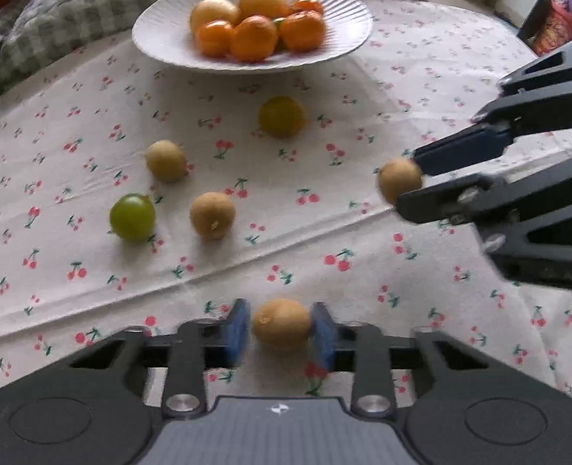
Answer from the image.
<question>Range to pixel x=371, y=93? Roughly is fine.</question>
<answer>That's 10 in.</answer>
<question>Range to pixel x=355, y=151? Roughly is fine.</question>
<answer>That's 9 in.</answer>
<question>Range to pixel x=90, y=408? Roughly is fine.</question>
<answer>That's 2 in.</answer>
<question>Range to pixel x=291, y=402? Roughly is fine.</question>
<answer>That's 2 in.</answer>
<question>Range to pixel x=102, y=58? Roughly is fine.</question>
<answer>That's 10 in.</answer>
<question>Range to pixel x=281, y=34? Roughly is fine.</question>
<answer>That's 9 in.</answer>
